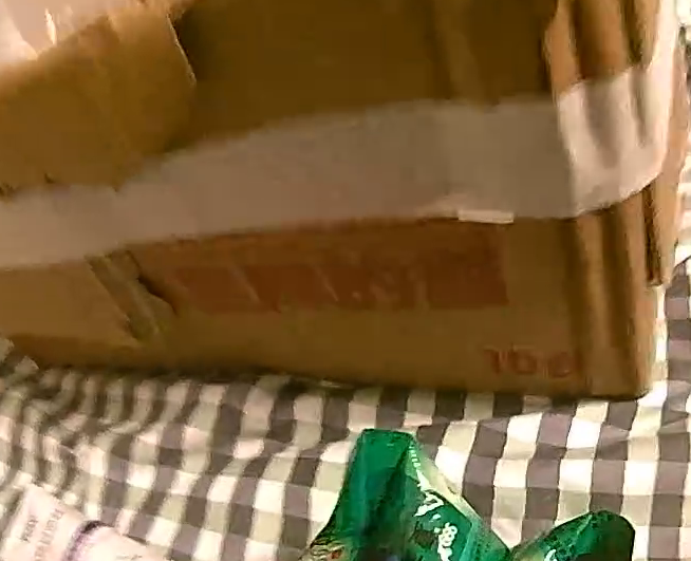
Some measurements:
Looking through the camera, pixel (556, 277) is about 148mm away.
The distance from pixel (556, 277) to pixel (4, 189) is 147mm.
As for pixel (322, 99) and pixel (4, 189), the farther away is pixel (4, 189).
Between pixel (255, 404) and pixel (257, 25), the more distant from the lens is pixel (255, 404).
From the lens, pixel (359, 328) is about 186mm away.
The photo places pixel (396, 397) at a depth of 207mm.
